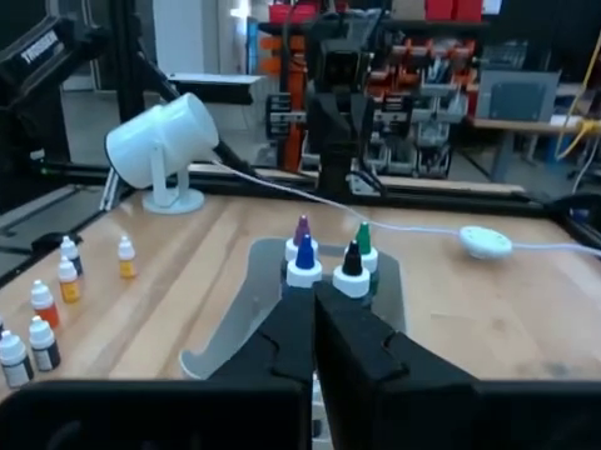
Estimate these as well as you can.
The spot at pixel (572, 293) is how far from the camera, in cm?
Roughly 48.8 centimetres from the viewpoint.

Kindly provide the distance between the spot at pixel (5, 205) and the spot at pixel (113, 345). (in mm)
About 2713 millimetres, straight-line.

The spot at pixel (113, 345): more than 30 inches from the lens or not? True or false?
False.

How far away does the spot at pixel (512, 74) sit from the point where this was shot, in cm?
Roughly 197.7 centimetres.

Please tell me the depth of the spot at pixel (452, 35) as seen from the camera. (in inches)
Roughly 76.4 inches.

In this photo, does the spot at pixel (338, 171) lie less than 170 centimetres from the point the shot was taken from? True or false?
True.

